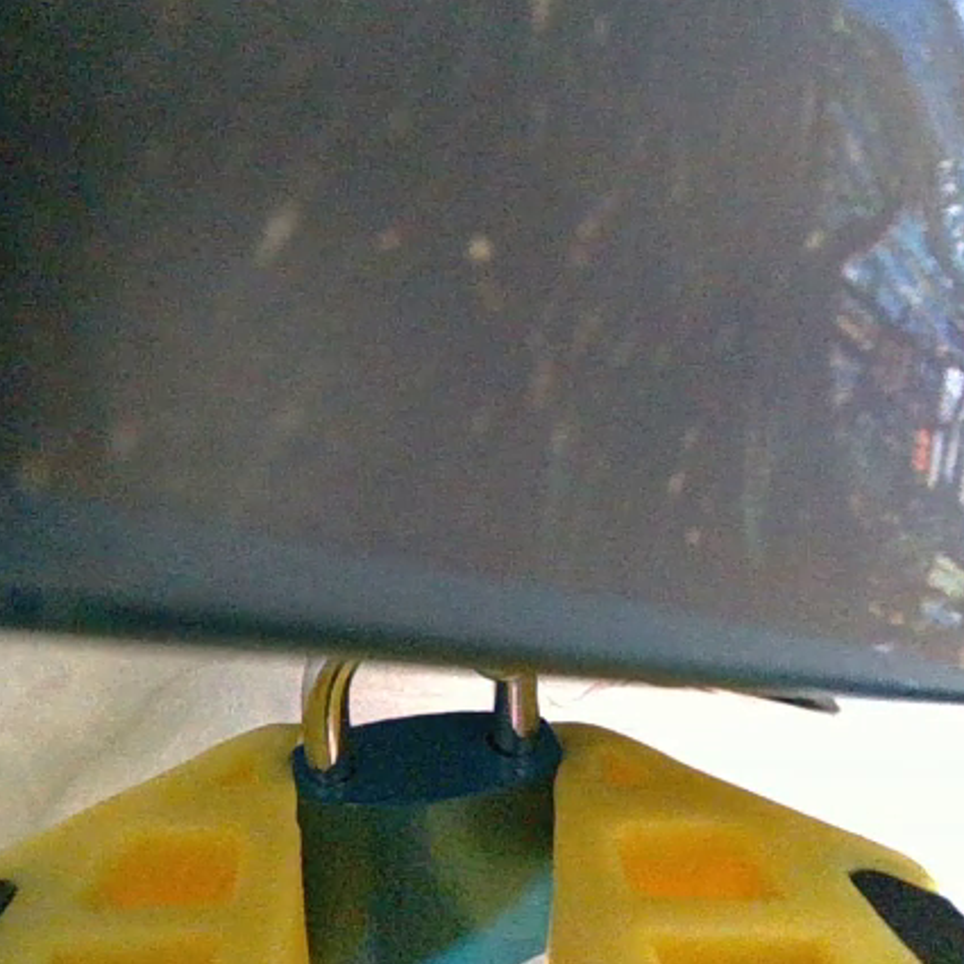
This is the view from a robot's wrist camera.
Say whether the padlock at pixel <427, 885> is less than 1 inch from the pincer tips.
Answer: yes
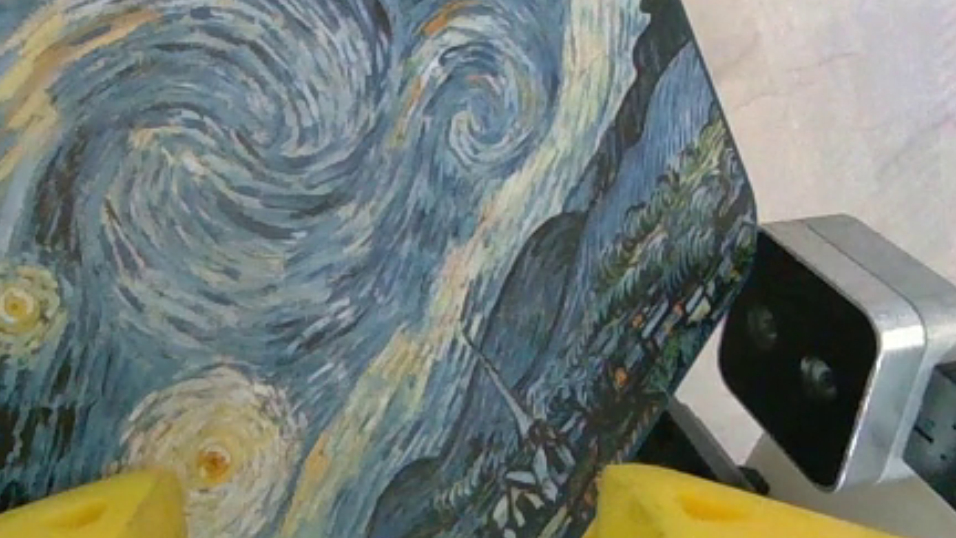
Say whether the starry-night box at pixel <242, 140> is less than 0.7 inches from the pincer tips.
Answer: no
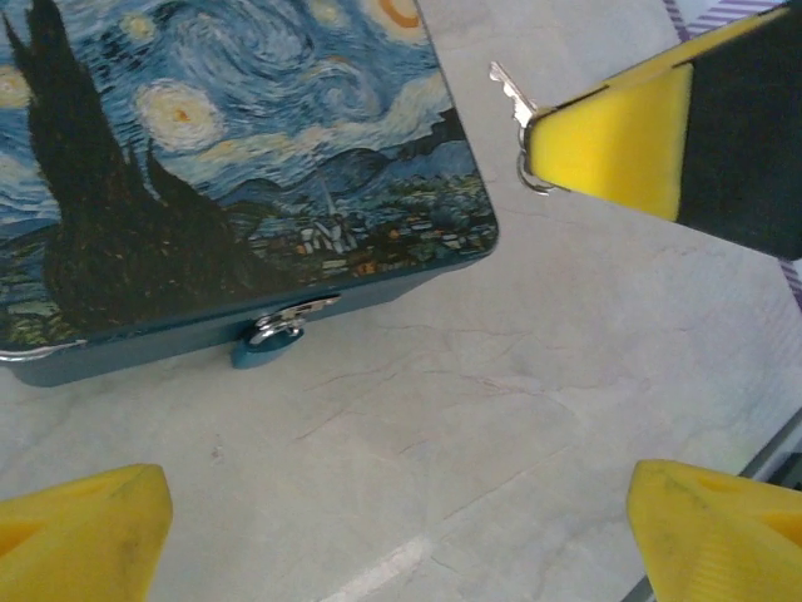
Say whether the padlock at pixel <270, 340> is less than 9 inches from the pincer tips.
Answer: yes
